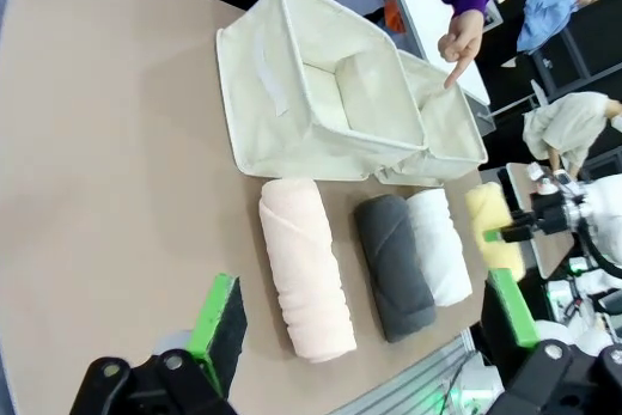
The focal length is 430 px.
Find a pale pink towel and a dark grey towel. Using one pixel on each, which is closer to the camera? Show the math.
Pale pink towel: pixel (293, 218), depth ≈ 48.7 cm
Dark grey towel: pixel (400, 287), depth ≈ 60.7 cm
Compare the depths: 48.7 < 60.7
Closer: pale pink towel
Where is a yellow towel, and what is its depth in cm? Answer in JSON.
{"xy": [485, 200], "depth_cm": 84.3}
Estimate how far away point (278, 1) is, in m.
0.511
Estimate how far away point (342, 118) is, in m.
0.747
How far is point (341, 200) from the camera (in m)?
0.668
